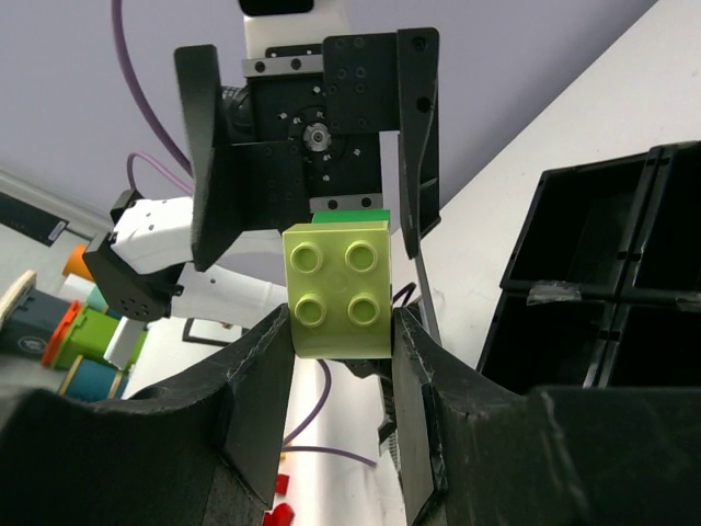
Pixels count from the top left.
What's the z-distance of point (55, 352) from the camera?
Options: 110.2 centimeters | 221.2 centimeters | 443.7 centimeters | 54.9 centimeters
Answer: 221.2 centimeters
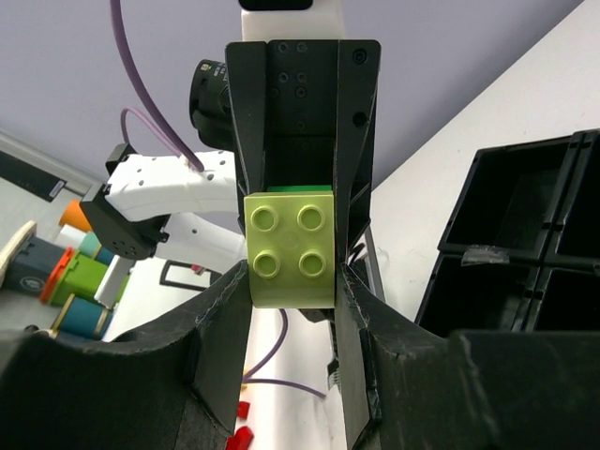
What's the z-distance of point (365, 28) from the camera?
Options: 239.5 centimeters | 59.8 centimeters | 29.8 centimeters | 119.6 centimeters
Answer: 59.8 centimeters
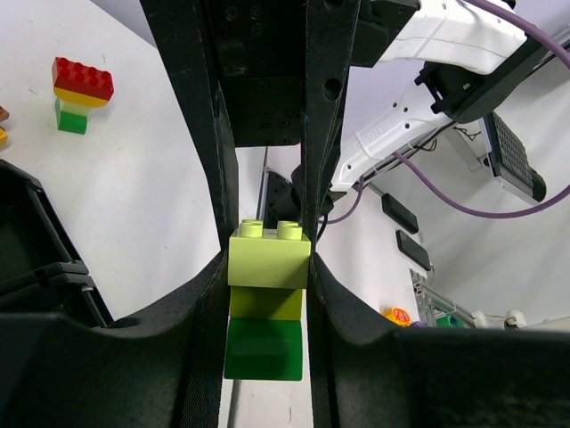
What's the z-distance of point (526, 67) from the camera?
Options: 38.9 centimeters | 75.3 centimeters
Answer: 38.9 centimeters
